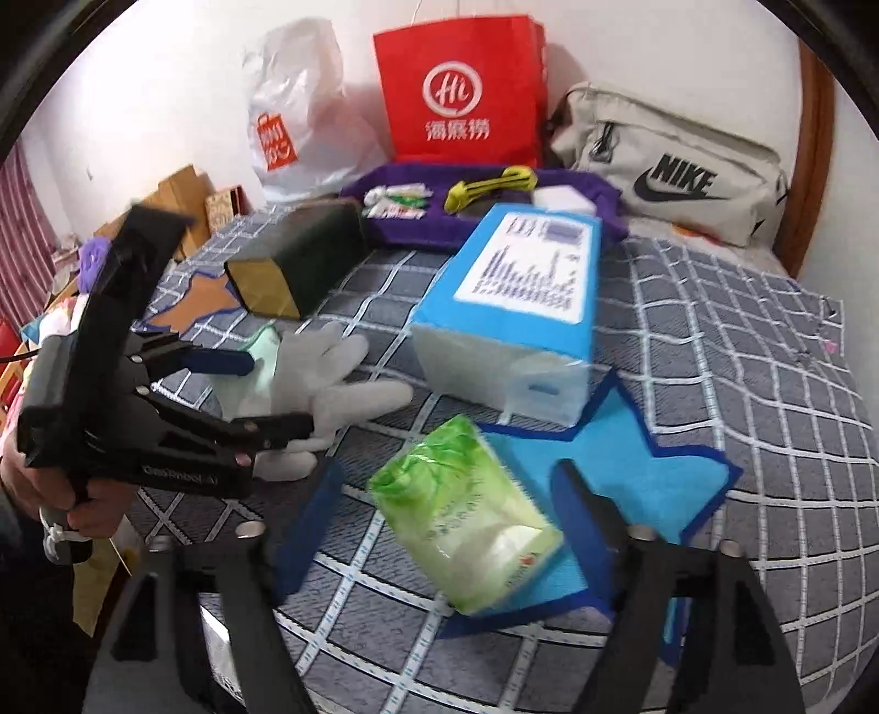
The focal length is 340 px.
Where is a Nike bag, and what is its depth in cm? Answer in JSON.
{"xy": [676, 169], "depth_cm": 29.4}
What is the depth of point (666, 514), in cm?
12.8
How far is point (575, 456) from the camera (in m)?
0.16
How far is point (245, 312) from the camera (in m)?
0.28
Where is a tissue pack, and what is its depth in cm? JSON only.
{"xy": [501, 330], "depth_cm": 14.9}
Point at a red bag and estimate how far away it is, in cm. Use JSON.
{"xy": [462, 83], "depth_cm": 33.1}
